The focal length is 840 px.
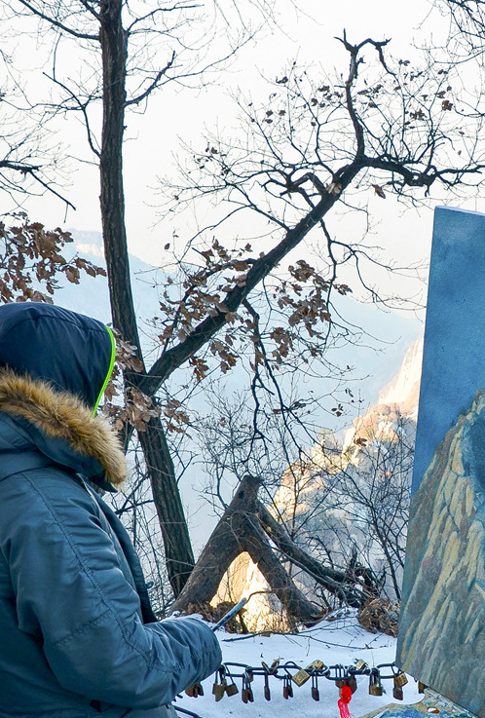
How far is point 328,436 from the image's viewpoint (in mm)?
8822

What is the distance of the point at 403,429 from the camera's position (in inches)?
496

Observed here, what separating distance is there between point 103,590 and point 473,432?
160 cm

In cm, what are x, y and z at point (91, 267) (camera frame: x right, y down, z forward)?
(-132, -78, 770)

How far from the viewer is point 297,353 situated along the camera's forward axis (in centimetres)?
853

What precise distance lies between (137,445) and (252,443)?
121 cm

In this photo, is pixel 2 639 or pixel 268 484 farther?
pixel 268 484

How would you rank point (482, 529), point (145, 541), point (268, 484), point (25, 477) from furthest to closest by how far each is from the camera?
point (145, 541)
point (268, 484)
point (482, 529)
point (25, 477)

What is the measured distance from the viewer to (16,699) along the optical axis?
1789mm

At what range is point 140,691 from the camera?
1740 mm

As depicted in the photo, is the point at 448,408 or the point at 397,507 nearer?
the point at 448,408

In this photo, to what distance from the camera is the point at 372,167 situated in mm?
8335

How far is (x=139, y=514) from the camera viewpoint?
32.7 feet

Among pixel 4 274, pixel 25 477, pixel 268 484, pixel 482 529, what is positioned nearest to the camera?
pixel 25 477

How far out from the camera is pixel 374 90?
813 centimetres

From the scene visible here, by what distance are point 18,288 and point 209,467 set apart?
116 inches

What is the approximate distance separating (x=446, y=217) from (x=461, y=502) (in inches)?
39.5

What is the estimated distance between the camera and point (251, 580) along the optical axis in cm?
1136

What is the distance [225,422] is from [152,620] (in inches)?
262

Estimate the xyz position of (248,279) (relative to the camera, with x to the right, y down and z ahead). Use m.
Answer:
(0.08, -0.79, 8.67)

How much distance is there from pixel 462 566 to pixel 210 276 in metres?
5.99

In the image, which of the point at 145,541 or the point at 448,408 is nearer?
the point at 448,408

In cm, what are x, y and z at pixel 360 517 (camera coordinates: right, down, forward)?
(128, 171, 889)
